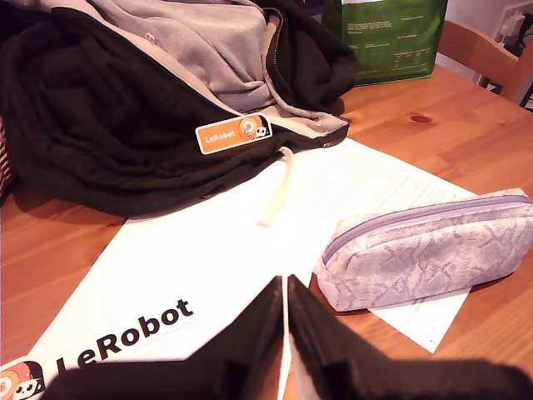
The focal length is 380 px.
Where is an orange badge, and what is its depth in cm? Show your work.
Location: (234, 134)
Edges: (197, 142), (270, 123)
Apparent size = sqrt((270 - 197)^2 + (142 - 123)^2) = 75 px
Actual size ≈ 10.1 cm
Distance from the camera = focal length * actual size / apparent size = 380 * 10.1 / 75 = 51.2 cm
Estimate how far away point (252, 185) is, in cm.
44.2
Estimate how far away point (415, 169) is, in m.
0.464
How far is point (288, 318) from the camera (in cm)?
11.6
